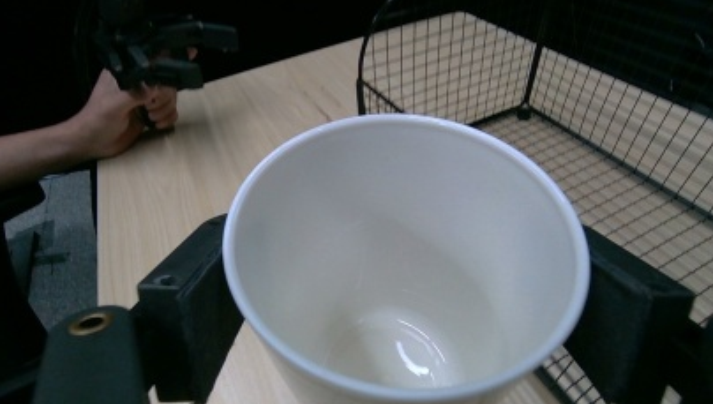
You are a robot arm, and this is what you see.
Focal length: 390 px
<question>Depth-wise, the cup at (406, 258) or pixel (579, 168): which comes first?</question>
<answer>the cup at (406, 258)</answer>
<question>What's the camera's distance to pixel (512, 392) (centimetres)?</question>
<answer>23.3cm</answer>
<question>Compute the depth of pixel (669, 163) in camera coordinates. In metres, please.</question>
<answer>0.355m</answer>
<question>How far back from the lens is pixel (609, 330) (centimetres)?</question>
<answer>6.6cm</answer>
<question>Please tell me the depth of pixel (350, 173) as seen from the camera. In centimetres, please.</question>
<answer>9.5cm</answer>
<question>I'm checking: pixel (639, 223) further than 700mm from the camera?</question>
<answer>no</answer>
